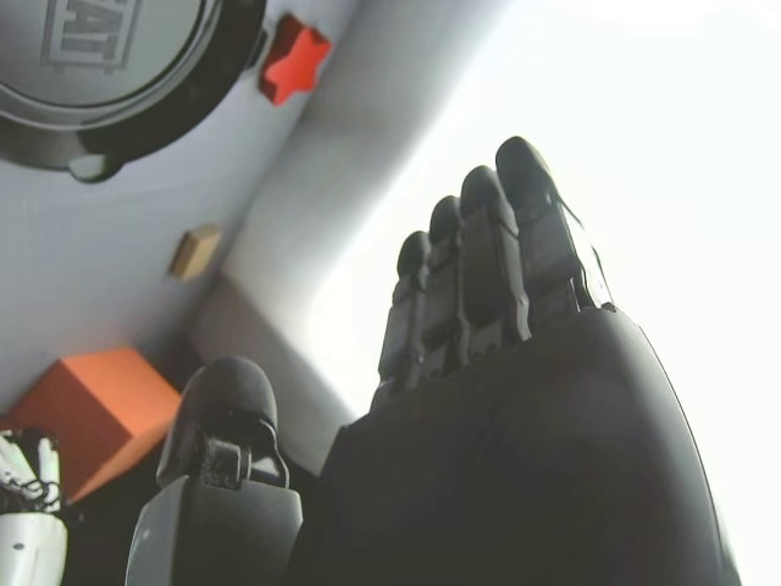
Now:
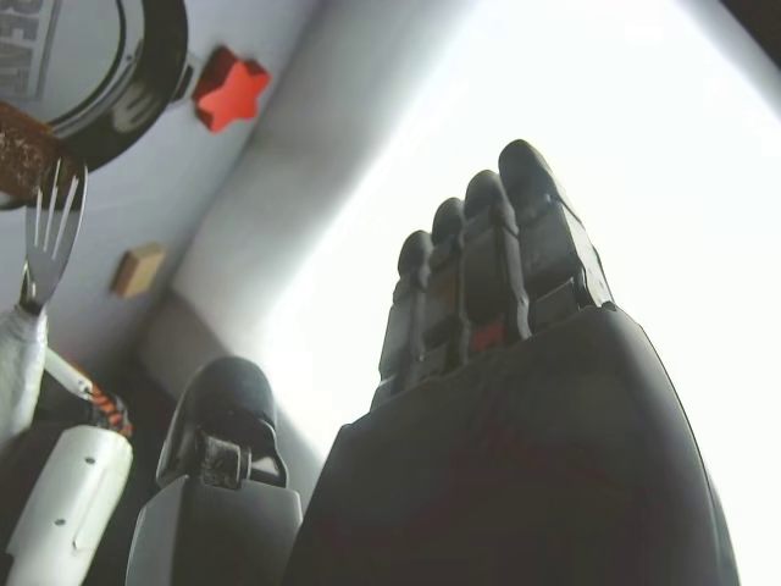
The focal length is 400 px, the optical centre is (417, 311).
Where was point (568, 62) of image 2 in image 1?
[636, 18]
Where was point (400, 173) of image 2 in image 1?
[457, 142]
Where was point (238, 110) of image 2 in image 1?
[299, 81]
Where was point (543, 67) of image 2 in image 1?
[610, 24]
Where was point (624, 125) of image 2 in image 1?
[694, 82]
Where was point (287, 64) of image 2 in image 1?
[344, 32]
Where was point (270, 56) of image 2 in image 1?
[330, 23]
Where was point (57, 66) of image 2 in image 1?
[144, 31]
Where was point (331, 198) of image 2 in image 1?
[384, 171]
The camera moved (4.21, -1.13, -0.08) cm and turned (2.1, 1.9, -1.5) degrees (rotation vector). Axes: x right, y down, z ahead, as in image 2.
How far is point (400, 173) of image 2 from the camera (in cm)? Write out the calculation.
Same point in image 1: (457, 142)
Lens distortion: small
Corrected for the turn = (457, 142) rotated by (-2.1, -1.9, 1.5) degrees = (447, 160)
Disparity in x = 447 − 400 = 47 px
Pixels from centre = 447 − 417 = 30 px
Depth = (focal length × move right − pixels from centre × move ahead) ÷ disparity = (400 × 4.21 − 30 × (-0.08)) ÷ 47 = (1684 − (-2.4)) ÷ 47 = 1686.4 ÷ 47 = 35.9 cm
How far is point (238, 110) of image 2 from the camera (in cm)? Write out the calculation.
Same point in image 1: (299, 81)
Lens distortion: small
Corrected for the turn = (299, 81) rotated by (-2.1, -1.9, 1.5) degrees = (293, 95)
Disparity in x = 293 − 238 = 55 px
Pixels from centre = 293 − 417 = -124 px
Depth = (focal length × move right − pixels from centre × move ahead) ÷ disparity = (400 × 4.21 − (-124) × (-0.08)) ÷ 55 = (1684 − 9.92) ÷ 55 = 1674.08 ÷ 55 = 30.4 cm
